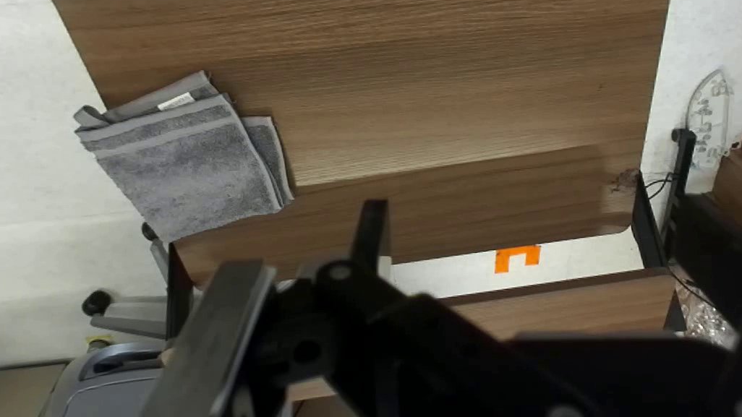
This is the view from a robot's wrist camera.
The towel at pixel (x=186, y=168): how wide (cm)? approx. 18.3cm
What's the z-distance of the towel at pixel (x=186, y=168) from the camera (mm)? approx. 584mm
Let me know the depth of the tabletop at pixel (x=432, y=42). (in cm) approx. 55.3cm
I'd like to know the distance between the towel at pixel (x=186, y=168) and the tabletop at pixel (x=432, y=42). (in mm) approx. 303mm
